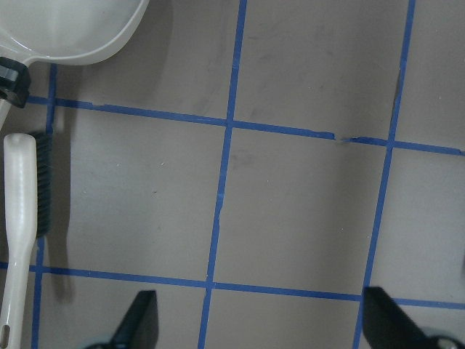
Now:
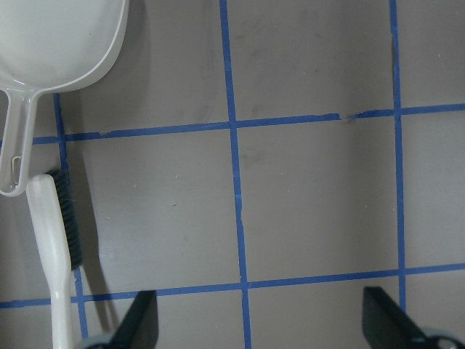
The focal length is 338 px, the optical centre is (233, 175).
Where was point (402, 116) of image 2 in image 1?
[394, 149]
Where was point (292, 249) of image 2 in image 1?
[263, 257]
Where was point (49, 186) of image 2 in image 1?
[29, 147]
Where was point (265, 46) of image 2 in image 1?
[276, 53]
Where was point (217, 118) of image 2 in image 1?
[215, 113]
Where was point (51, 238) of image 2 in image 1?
[21, 201]
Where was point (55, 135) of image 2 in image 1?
[45, 97]
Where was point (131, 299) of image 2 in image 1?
[92, 278]
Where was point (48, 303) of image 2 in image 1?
[4, 267]
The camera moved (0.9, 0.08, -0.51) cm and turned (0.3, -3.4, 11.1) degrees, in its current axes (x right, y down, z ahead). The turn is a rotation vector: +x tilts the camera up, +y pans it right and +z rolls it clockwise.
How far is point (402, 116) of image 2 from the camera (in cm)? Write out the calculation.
Match in image 1: (394, 149)
Lens distortion: small
With the camera's turn undone = (394, 149) rotated by (-0.3, 3.4, -11.1) degrees = (411, 117)
Disparity in x = 411 − 402 = 9 px, too small to triangulate
Depth ≈ 48.3 cm
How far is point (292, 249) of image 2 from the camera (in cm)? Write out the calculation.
Match in image 1: (263, 257)
Lens distortion: small
With the camera's turn undone = (263, 257) rotated by (-0.3, 3.4, -11.1) degrees = (299, 250)
Disparity in x = 299 − 292 = 7 px, too small to triangulate
Depth ≈ 49.9 cm
